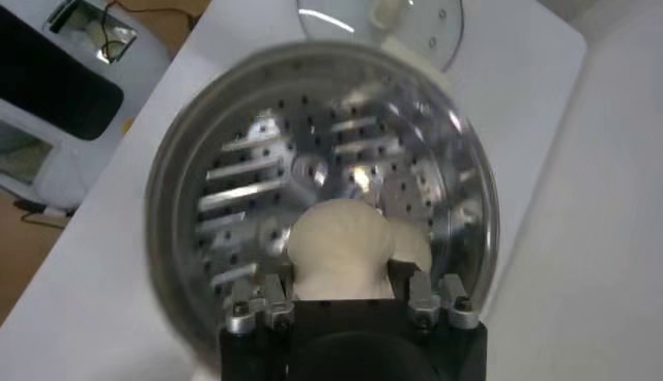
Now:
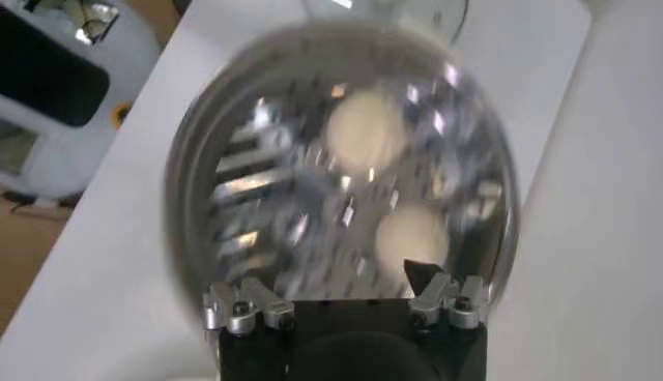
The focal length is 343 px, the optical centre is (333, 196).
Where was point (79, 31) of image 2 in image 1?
[98, 51]
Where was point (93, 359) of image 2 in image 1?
[80, 364]
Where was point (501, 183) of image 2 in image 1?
[481, 200]
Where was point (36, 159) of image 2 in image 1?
[48, 170]
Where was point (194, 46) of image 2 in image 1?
[197, 64]
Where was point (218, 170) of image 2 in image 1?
[206, 179]
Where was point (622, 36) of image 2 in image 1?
[616, 65]
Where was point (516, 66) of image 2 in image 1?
[510, 91]
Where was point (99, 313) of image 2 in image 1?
[89, 318]
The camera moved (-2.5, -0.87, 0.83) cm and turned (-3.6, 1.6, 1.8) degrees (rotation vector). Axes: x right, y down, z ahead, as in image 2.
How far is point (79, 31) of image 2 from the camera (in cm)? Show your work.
Same point in image 1: (98, 51)
Lens distortion: small
Without the rotation = (98, 51) rotated by (3.6, -1.6, -1.8) degrees = (71, 30)
Parallax in x = 71 - 79 = -8 px, too small to triangulate
Depth ~ 90.7 cm
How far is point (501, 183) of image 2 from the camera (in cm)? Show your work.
Same point in image 1: (481, 200)
Lens distortion: small
Without the rotation = (481, 200) rotated by (3.6, -1.6, -1.8) degrees = (470, 174)
Parallax in x = 470 - 501 = -31 px
Pixels from centre = 470 - 333 = 137 px
Depth = (focal length * move right - pixels from centre * move ahead) / parallax = (343 * (-2.5) - 137 * 0.83) / (-31) = (-857.5 - 113.71) / (-31) = -971.21 / (-31) = 31.3 cm
